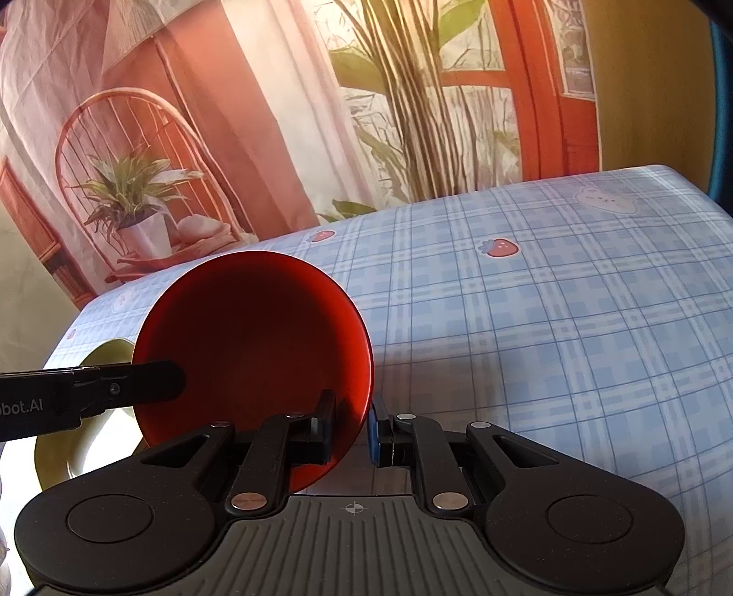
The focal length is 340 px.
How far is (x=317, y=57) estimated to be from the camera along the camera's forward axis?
1.046 feet

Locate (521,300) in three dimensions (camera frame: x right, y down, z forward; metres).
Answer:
(0.115, -0.013, 0.211)

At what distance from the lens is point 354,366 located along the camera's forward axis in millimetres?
145

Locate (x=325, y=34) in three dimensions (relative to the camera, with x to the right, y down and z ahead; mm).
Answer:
(-29, -330, 295)

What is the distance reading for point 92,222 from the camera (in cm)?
56.5

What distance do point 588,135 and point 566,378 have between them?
330 mm

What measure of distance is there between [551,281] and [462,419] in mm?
122

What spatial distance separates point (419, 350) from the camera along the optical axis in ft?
0.699

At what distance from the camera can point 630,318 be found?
0.545ft

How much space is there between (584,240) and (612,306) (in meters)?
0.076

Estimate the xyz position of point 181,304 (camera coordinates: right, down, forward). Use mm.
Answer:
(-83, -7, 154)

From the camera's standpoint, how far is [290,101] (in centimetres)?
36.7

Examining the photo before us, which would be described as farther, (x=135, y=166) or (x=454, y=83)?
(x=135, y=166)

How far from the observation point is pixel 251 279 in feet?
0.535

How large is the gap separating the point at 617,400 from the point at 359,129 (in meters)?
0.393

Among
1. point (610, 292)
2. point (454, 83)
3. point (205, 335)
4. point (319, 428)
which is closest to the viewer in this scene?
point (319, 428)

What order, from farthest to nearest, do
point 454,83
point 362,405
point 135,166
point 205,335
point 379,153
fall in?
point 135,166
point 379,153
point 454,83
point 205,335
point 362,405

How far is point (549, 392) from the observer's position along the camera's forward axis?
16.1 centimetres

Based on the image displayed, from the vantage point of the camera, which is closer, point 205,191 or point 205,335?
point 205,335

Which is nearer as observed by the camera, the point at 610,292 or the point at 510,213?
the point at 610,292

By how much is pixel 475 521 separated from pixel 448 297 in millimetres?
198

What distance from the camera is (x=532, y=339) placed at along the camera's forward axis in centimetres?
18.8

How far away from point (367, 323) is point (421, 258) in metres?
0.078
